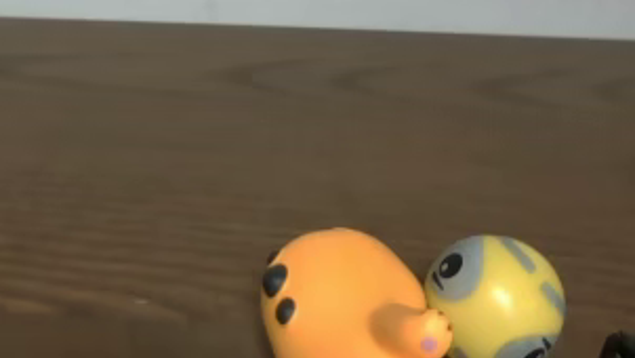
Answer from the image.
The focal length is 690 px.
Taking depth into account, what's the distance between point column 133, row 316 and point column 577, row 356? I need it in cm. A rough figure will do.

~20 centimetres

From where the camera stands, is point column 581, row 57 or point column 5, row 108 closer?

point column 5, row 108

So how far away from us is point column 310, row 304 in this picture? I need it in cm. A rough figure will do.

~26 centimetres

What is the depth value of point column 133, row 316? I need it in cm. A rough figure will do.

~32 centimetres

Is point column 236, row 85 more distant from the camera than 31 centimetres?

yes

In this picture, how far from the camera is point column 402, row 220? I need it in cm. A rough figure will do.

~40 centimetres

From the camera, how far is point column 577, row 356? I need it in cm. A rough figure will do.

~33 centimetres

